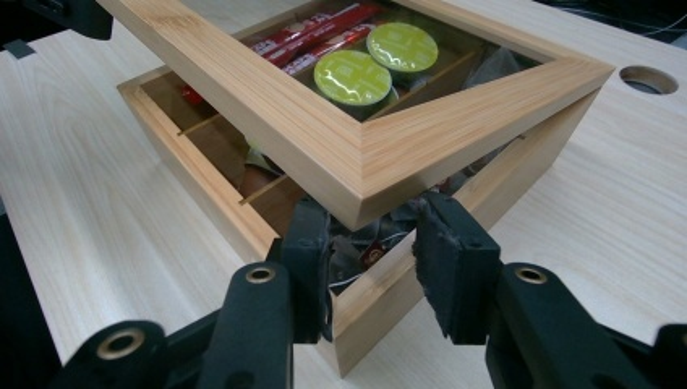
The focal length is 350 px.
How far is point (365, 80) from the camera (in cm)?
23.9
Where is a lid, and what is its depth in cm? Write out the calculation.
Location: (402, 46)
Endpoints: (368, 39), (436, 56)
Apparent size = sqrt((436 - 368)^2 + (56 - 39)^2) = 70 px
Actual size: about 5.1 cm
Depth = focal length * actual size / apparent size = 350 * 5.1 / 70 = 25.5 cm
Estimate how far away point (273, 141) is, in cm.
9.2
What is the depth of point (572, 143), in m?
0.296
